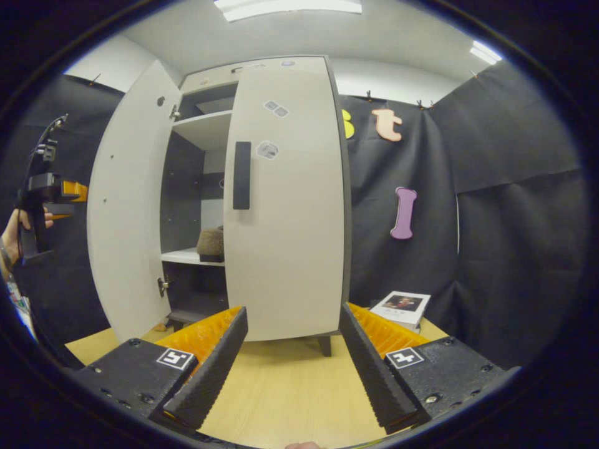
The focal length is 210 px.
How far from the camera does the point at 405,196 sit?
0.916 meters

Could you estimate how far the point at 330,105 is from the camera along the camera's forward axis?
1.386 feet

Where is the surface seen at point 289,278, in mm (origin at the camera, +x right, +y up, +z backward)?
(-20, -124, -393)

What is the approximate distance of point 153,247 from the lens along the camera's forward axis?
1.379 ft

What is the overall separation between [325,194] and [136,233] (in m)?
0.456

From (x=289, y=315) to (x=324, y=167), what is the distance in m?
0.370

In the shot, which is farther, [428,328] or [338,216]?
[428,328]

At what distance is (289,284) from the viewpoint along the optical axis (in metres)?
0.392

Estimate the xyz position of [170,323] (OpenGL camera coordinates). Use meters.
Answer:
(-0.446, -0.391, -0.506)

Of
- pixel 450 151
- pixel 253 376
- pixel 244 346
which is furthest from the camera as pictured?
pixel 450 151

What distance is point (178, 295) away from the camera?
50.6 cm

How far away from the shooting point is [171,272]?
49.2 cm

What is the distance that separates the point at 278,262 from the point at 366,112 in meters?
1.123

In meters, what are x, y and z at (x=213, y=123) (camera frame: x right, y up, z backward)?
(-0.261, 0.356, -0.501)

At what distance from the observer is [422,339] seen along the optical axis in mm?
78

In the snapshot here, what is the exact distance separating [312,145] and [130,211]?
45.5 cm

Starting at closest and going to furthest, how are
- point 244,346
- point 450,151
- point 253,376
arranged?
point 253,376 < point 244,346 < point 450,151

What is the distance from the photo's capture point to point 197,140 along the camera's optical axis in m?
0.603

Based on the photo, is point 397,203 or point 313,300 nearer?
point 313,300

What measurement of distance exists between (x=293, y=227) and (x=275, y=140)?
0.701 ft

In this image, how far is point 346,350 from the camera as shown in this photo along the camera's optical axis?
0.456 metres

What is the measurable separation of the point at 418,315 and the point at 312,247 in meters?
0.414

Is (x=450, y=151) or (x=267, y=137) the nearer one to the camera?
(x=267, y=137)
